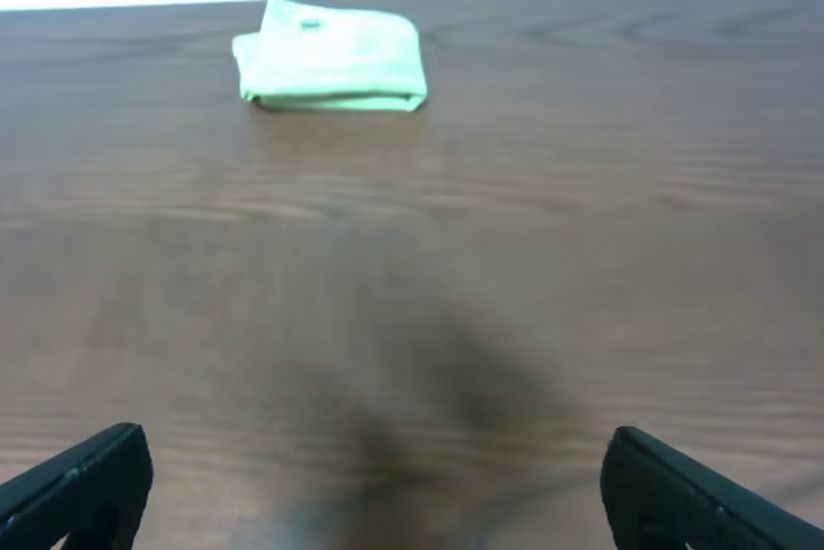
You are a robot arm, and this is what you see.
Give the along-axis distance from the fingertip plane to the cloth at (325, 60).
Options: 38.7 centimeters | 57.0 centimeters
38.7 centimeters
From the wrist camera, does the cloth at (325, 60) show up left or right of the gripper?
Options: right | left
left
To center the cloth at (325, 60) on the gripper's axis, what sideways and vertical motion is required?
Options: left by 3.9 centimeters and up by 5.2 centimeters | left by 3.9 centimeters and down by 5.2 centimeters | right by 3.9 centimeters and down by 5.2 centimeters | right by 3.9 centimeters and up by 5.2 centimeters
left by 3.9 centimeters and up by 5.2 centimeters
